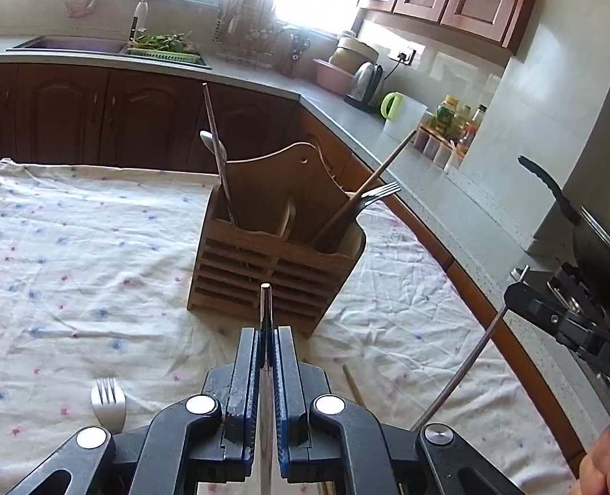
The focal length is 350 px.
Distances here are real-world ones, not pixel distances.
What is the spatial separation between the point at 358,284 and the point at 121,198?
364 mm

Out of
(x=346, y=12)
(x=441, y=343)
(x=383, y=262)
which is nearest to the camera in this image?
(x=441, y=343)

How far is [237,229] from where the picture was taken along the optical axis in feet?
1.000

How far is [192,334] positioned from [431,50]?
1.617 m

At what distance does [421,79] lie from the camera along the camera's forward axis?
4.775 ft

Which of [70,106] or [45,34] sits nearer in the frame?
[70,106]

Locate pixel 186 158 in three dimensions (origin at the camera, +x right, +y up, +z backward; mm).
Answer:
(-455, 349, -1289)

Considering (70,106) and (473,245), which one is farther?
(70,106)

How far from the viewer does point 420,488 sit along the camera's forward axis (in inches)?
2.47

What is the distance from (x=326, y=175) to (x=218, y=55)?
4.646ft

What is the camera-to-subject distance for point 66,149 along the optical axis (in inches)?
41.90

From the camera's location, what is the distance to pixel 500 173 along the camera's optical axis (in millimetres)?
884

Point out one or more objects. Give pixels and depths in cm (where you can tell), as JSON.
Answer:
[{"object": "thin metal utensil", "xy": [265, 473]}, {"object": "slatted wooden holder", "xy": [274, 267], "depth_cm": 32.8}, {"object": "steel fork", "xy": [108, 404], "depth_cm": 22.7}]

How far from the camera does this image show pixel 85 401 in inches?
9.00

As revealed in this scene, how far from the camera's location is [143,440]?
0.217ft

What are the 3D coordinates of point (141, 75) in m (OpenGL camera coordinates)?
(-0.545, 0.597, -1.019)

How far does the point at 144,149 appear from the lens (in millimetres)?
1203

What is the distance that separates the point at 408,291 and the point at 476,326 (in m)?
0.137
